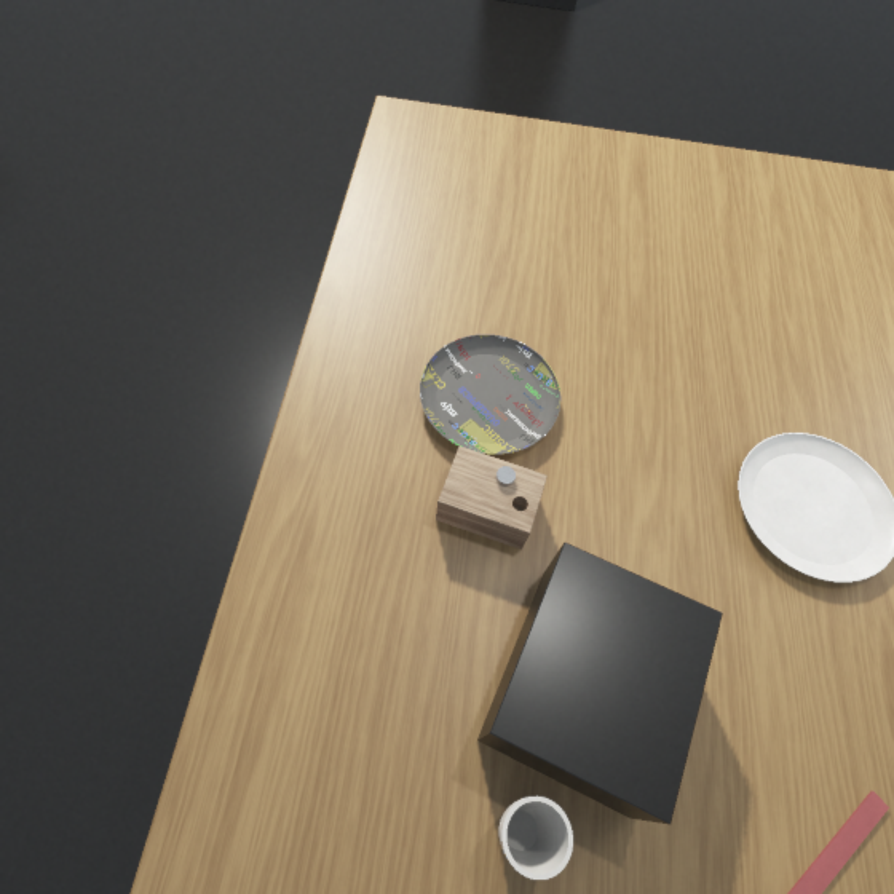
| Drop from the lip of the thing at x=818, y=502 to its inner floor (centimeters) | 1.0 |
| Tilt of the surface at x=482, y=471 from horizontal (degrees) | 0 |
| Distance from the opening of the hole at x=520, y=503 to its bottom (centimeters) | 2.0 |
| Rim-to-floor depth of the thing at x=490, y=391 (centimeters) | 1.1 |
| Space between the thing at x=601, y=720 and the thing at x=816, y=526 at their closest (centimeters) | 11.8 |
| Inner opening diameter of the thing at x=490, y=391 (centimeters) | 14.0 |
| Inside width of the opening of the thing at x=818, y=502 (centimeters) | 15.1 |
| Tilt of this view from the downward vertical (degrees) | 28 |
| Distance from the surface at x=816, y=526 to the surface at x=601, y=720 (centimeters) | 31.8 |
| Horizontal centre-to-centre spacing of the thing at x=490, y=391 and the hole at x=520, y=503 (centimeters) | 13.4 |
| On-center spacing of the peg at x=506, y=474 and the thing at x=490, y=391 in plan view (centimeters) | 10.9 |
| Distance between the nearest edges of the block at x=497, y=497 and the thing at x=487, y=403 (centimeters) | 1.4 |
